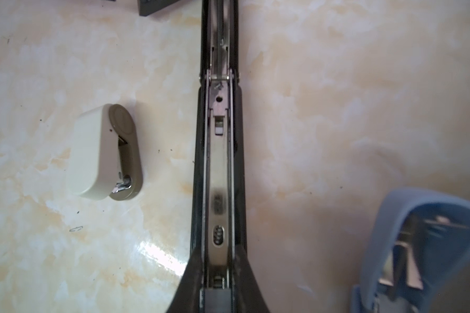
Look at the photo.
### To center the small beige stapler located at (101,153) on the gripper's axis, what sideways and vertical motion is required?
Left: 68 mm and up: 40 mm.

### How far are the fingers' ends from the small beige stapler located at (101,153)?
87 mm.

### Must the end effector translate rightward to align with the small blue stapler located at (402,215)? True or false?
True.

